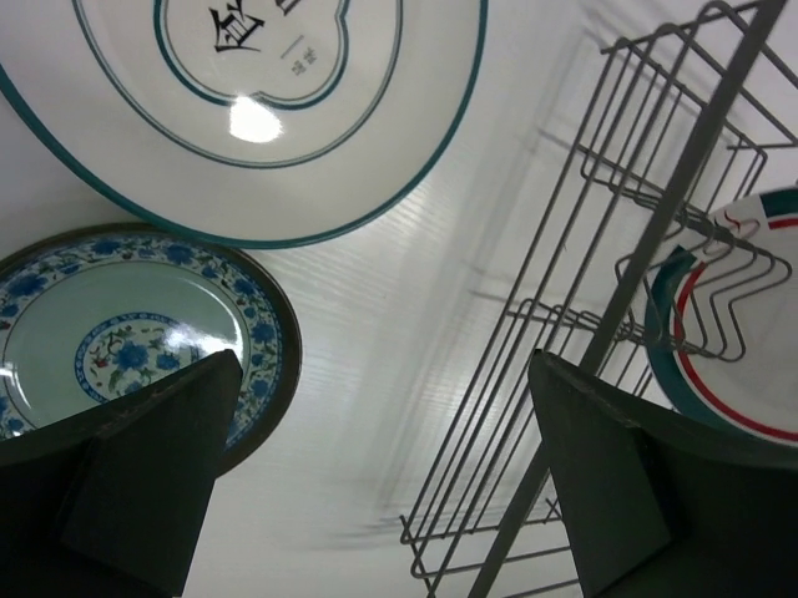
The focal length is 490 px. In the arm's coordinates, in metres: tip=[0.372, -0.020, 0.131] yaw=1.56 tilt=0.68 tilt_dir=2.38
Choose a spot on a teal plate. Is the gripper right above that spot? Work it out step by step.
Teal plate: pixel (109, 308)
Spot straight below the gripper: (272, 255)
Offset right in the image: about -0.076 m
Offset up in the image: about -0.014 m
Image right, in the arm's axes = (cos(yaw), sin(yaw)) = (cos(1.56), sin(1.56)) = (0.011, 1.000)
Image up, in the arm's axes = (-sin(yaw), cos(yaw)) = (-1.000, 0.011)
Move = offset right * image right + offset up * image up = -0.076 * (0.011, 1.000) + (-0.014) * (-1.000, 0.011) = (0.013, -0.076) m
New position = tip + move = (0.372, -0.020) + (0.013, -0.076) = (0.385, -0.096) m
Length of the move = sqrt(0.013^2 + (-0.076)^2) = 0.077 m
Lined up (within 0.02 m)? 0.077 >= 0.02, so no
